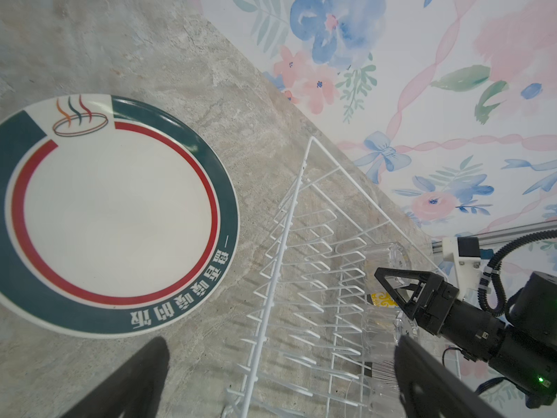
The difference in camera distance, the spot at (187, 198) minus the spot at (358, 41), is -13.7 cm.
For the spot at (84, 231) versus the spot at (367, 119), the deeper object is the spot at (367, 119).
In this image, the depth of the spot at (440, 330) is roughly 30.3 cm.
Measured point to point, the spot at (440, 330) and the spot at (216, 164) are 35.3 cm apart.
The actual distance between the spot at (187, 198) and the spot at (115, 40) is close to 20.3 cm.
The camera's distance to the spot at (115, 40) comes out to 29.1 cm.
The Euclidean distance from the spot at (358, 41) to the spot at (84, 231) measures 46.7 cm.
